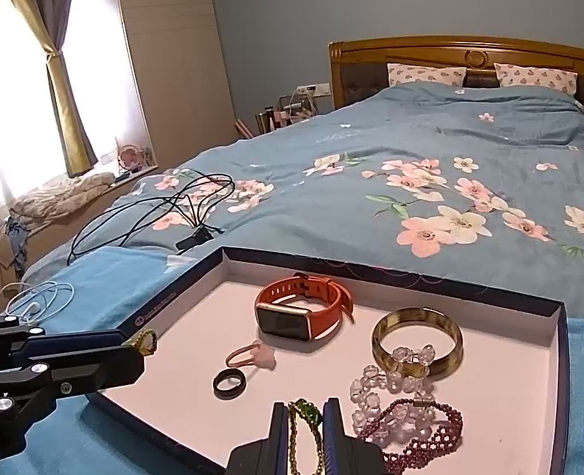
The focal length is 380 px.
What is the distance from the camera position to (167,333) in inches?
11.83

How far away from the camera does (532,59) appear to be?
156.1 centimetres

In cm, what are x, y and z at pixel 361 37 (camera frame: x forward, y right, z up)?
(215.8, 41.5, 128.6)

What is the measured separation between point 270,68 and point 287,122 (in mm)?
497

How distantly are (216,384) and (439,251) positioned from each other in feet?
1.118

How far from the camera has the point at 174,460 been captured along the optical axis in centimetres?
18.5

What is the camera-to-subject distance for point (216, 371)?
250 mm

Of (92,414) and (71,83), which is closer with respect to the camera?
(92,414)

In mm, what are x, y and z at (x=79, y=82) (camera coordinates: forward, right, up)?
(2160, -1404, 1121)

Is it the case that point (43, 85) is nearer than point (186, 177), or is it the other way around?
point (186, 177)

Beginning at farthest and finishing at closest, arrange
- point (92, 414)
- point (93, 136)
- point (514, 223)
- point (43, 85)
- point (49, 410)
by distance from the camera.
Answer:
1. point (93, 136)
2. point (43, 85)
3. point (514, 223)
4. point (92, 414)
5. point (49, 410)

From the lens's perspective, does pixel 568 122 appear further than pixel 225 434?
Yes

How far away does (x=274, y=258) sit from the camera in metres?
0.335

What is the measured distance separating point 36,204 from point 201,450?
7.254ft

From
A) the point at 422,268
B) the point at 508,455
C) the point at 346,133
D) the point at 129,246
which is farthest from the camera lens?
the point at 346,133

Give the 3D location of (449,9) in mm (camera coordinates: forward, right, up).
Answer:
(1775, 849, 1356)

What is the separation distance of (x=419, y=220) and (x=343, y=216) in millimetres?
111

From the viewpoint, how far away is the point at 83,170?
228.0cm

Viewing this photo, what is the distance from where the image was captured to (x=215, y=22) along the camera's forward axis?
2643 millimetres

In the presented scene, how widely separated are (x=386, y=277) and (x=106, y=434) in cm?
23.0

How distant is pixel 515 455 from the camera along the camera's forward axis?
0.490 ft

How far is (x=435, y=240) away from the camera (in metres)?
0.483

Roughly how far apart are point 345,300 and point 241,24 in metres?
2.864
